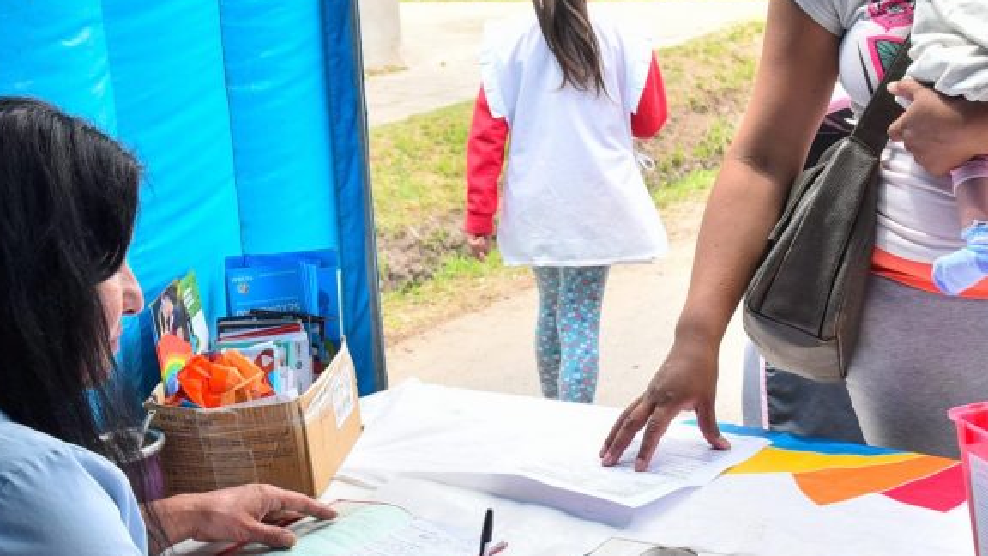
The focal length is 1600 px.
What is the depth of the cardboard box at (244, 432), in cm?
222.3
